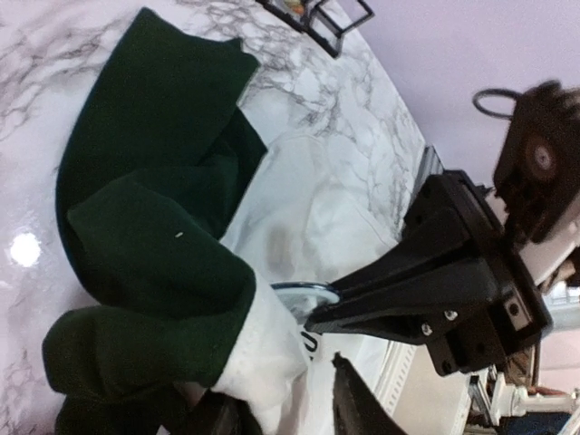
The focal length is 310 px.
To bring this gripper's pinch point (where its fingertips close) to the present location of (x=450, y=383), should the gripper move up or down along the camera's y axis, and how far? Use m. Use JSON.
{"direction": "down", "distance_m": 0.310}

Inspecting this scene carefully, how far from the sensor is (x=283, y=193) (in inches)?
10.59

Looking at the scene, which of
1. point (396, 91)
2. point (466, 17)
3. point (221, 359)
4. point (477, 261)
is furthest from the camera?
point (396, 91)

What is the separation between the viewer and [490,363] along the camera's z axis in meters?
0.12

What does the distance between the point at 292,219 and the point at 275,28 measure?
9.71 inches

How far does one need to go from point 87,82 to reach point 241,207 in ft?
0.51

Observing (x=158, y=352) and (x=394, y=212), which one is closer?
(x=158, y=352)

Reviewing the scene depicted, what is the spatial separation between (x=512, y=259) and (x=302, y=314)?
0.326 ft

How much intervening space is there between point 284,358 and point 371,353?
0.30m

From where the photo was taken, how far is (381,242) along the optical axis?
0.38 meters

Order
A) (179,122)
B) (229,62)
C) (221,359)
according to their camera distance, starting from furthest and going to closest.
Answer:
(229,62) → (179,122) → (221,359)

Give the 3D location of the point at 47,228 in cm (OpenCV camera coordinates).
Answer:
(-14.8, 1.0, 15.2)

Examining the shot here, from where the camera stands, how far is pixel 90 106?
17.9 cm

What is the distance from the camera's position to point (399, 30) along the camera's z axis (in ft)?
1.61

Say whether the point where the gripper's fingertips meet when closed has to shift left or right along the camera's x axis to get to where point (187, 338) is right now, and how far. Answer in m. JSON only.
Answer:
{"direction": "left", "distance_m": 0.028}

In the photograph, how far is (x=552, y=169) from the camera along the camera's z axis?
0.235 feet

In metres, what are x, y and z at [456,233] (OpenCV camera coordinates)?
(0.075, 0.009, 0.123)

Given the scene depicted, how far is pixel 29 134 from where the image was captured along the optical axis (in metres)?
0.15

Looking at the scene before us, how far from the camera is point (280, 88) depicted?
320 mm

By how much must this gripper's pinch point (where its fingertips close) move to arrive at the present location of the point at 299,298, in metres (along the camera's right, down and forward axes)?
(0.004, -0.022, 0.017)

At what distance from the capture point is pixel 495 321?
4.49 inches

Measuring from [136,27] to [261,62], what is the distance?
140 millimetres

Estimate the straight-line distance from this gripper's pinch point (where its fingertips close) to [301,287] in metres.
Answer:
0.03

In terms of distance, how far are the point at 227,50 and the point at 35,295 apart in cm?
26.2

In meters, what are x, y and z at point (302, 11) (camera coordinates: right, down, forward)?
(0.021, -0.286, 0.375)

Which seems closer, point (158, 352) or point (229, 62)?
point (158, 352)

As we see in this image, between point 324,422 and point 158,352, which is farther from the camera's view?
point 324,422
